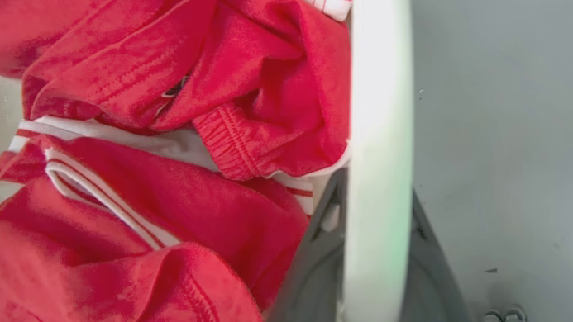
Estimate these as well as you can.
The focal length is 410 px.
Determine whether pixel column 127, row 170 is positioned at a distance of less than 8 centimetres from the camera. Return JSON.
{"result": false}
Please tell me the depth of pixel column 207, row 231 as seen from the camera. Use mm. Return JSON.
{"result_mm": 180}
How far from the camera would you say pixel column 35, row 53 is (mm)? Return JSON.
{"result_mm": 188}
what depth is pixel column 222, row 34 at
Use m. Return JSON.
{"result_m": 0.182}
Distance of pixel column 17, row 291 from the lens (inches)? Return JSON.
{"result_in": 6.6}
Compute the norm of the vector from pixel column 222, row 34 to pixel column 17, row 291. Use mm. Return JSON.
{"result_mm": 125}
